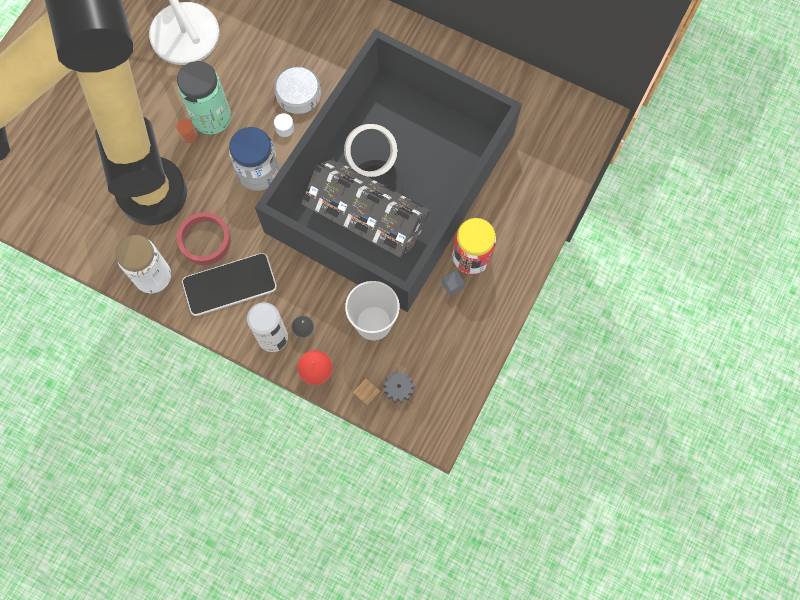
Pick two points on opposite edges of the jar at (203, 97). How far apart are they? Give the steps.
Physical size ≈ 7.0 cm
Endpoints: (185, 105), (222, 90)
Size in pixels = √((222 - 185)² + (105 - 90)²) = 40 px
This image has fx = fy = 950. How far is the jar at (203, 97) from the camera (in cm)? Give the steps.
Distance = focal length · physical size / size in pixels = 950 · 7.0 / 40 = 166.2 cm
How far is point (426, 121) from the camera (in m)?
1.79
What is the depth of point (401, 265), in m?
1.70
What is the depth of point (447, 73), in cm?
168.5
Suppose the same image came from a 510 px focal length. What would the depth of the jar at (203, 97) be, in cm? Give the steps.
Distance = focal length · physical size / size in pixels = 510 · 7.0 / 40 = 89.2 cm
